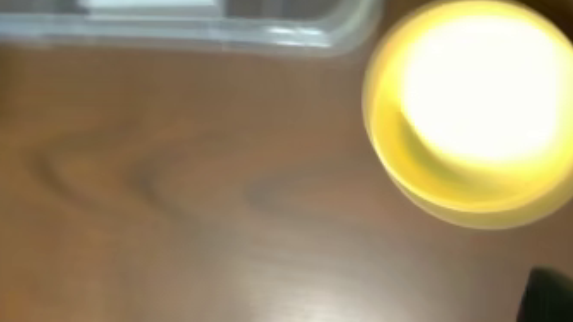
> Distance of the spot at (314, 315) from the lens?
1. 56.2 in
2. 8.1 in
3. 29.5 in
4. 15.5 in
4
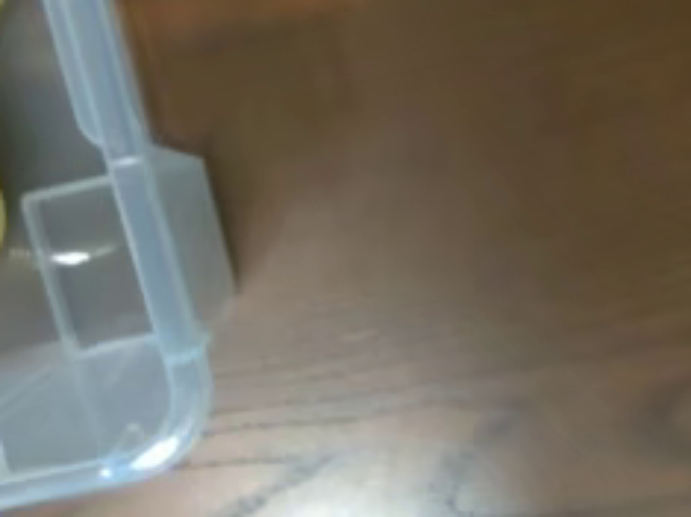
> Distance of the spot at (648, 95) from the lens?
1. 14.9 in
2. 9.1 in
1
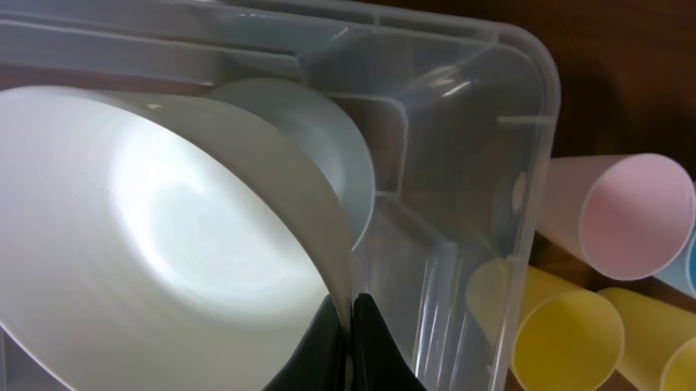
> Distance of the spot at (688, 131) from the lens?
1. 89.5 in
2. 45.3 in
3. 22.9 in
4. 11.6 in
4
